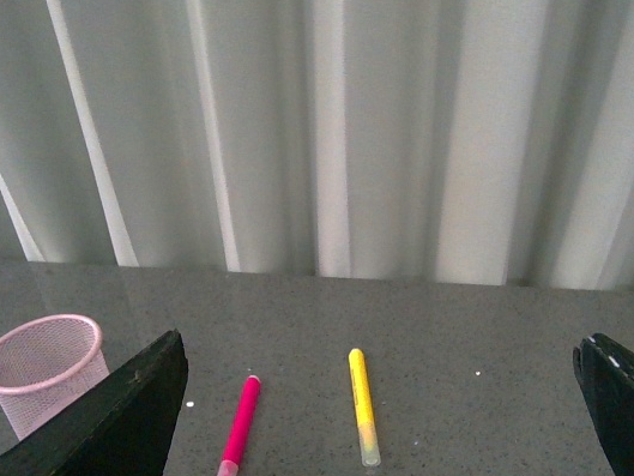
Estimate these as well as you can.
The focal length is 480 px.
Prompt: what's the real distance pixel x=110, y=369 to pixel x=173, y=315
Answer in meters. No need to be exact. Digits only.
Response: 0.10

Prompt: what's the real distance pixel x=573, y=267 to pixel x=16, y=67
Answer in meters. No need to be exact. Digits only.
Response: 0.74

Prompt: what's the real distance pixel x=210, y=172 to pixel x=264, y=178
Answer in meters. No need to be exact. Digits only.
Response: 0.07

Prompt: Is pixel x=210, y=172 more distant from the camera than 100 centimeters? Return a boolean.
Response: False

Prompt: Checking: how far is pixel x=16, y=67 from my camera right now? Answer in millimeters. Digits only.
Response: 590

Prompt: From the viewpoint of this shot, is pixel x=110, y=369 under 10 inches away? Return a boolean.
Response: False

